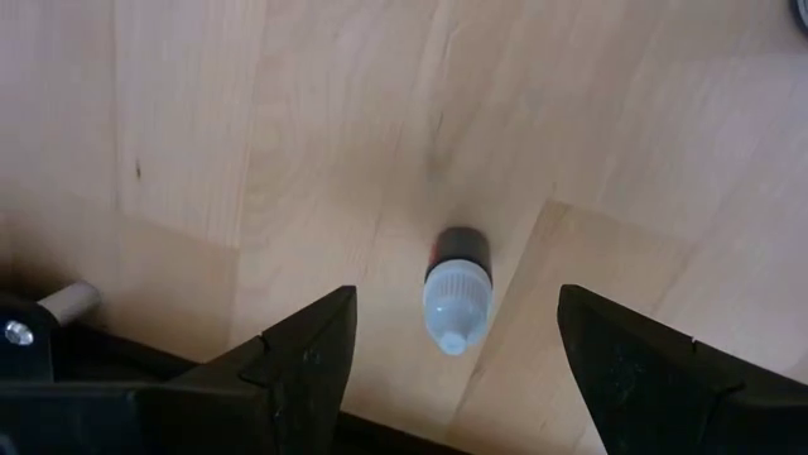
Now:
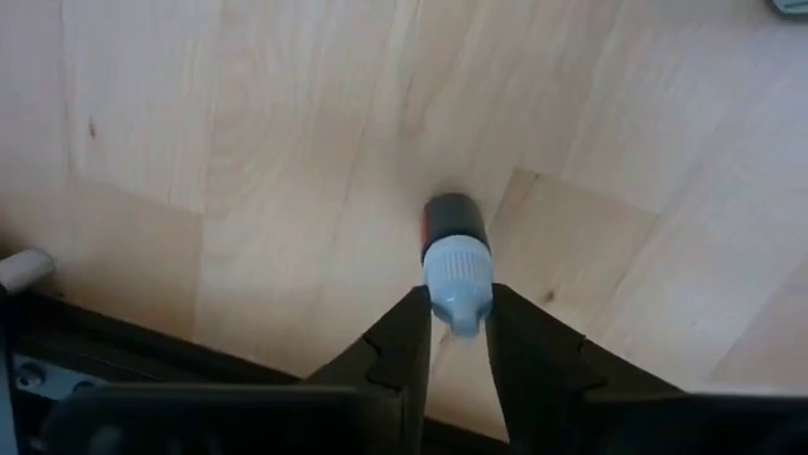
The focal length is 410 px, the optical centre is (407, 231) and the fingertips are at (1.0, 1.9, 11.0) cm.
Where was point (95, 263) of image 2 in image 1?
[137, 294]
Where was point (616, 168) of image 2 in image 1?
[648, 198]
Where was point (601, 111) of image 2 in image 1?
[631, 142]
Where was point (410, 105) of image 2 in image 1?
[439, 141]
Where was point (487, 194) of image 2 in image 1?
[515, 227]
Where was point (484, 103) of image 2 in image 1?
[512, 137]
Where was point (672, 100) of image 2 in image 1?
[704, 129]
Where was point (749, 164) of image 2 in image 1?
[787, 191]
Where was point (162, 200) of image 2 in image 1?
[199, 237]
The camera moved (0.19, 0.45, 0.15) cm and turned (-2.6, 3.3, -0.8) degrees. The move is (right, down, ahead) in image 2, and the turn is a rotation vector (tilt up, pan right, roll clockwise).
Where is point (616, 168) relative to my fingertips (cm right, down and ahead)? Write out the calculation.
Same point in image 1: (648, 198)
Lens distortion: small
Without the rotation = (648, 198) rotated by (2.6, -3.3, 0.8) degrees = (619, 184)
Shift in y = 184 - 168 = 16 px
Pixels from centre = 184 - 231 = -47 px
Depth = (focal length * move down - pixels from centre * move ahead) / shift = (410 * 0.45 - (-47) * 0.15) / 16 = (184.5 - (-7.05)) / 16 = 191.55 / 16 = 12.0 cm
Right of the camera = (x - centre x) * depth / focal length = (616 - 407) * 12.0 / 410 = 6.1 cm
Down from the camera = (y - centre y) * depth / focal length = (168 - 231) * 12.0 / 410 = -1.8 cm
Offset = (right, down, depth) - fingertips = (6.1, -1.8, 12.0) - (1.0, 1.9, 11.0) = (5.1, -3.7, 1.0) cm
Between the fingers? no
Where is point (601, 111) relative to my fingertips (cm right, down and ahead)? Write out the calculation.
Same point in image 1: (631, 142)
Lens distortion: small
Without the rotation = (631, 142) rotated by (2.6, -3.3, 0.8) degrees = (605, 128)
Shift in y = 128 - 111 = 17 px
Pixels from centre = 128 - 231 = -103 px
Depth = (focal length * move down - pixels from centre * move ahead) / shift = (410 * 0.45 - (-103) * 0.15) / 17 = (184.5 - (-15.45)) / 17 = 199.95 / 17 = 11.8 cm
Right of the camera = (x - centre x) * depth / focal length = (601 - 407) * 11.8 / 410 = 5.6 cm
Down from the camera = (y - centre y) * depth / focal length = (111 - 231) * 11.8 / 410 = -3.5 cm
Offset = (right, down, depth) - fingertips = (5.6, -3.5, 11.8) - (1.0, 1.9, 11.0) = (4.6, -5.4, 0.8) cm
Between the fingers? no
